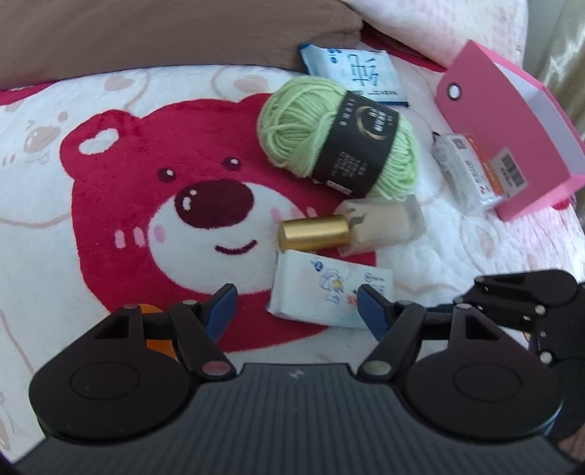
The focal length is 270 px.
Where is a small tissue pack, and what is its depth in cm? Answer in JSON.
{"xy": [329, 296], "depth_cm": 16.3}
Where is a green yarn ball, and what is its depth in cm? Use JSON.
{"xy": [339, 143], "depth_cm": 16.8}
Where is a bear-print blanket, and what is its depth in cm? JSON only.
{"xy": [121, 204], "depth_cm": 16.7}
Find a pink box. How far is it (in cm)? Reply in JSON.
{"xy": [512, 135], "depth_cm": 21.2}
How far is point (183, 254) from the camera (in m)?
0.166
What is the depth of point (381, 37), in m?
0.337
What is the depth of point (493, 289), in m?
0.152
